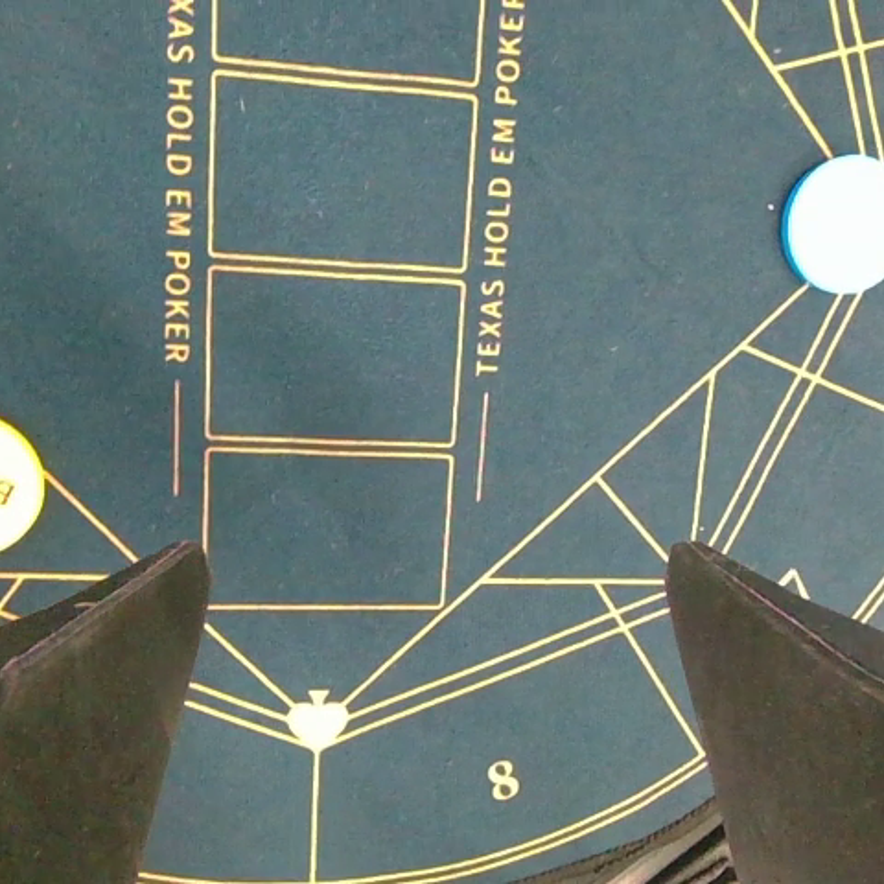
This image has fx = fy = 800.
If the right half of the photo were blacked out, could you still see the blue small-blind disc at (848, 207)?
No
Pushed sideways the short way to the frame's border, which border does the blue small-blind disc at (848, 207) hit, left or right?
Right
